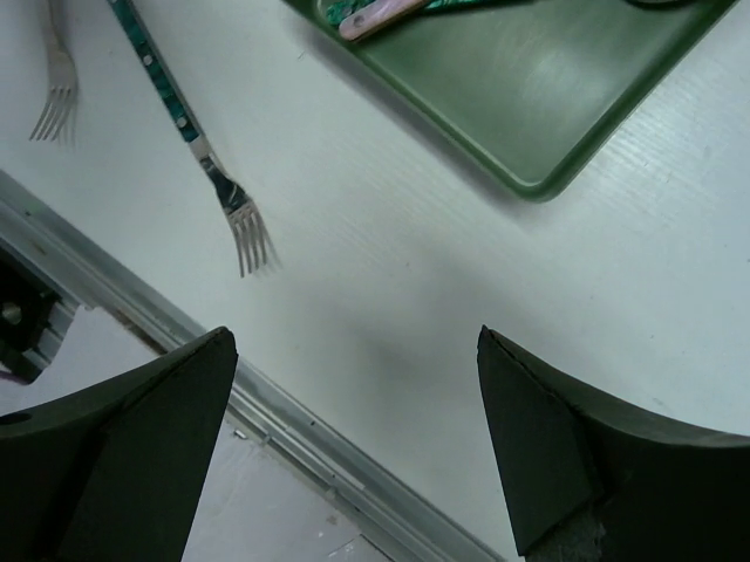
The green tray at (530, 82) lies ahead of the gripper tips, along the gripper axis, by 7 inches.
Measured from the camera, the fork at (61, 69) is 13 inches away.
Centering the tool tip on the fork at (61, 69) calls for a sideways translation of 9 inches left.
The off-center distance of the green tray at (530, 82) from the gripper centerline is 4 inches right.
